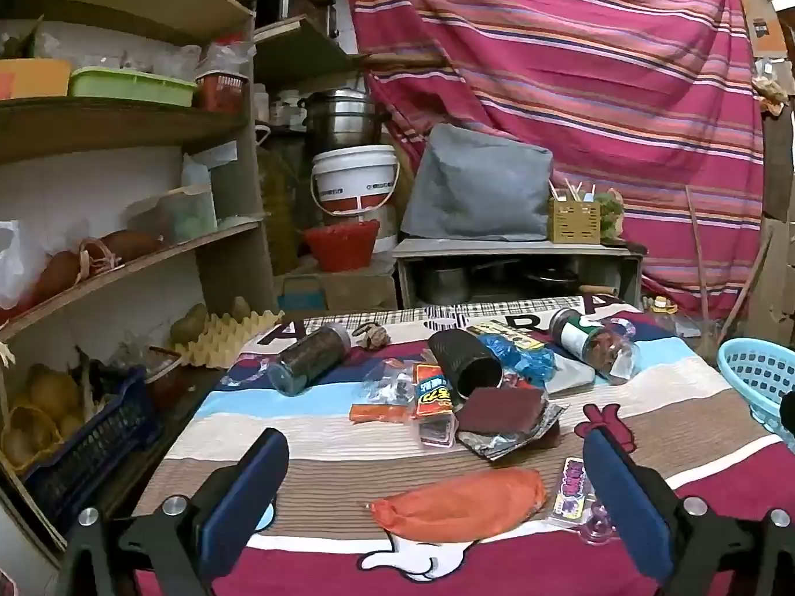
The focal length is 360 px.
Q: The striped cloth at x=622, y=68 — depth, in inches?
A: Roughly 38.3 in from the viewpoint.
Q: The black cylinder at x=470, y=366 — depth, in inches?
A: Roughly 14.8 in from the viewpoint.
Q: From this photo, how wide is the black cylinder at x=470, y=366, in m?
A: It's about 0.054 m across.
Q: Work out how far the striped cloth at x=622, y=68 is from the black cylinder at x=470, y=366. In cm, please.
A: Looks like 141.0 cm.
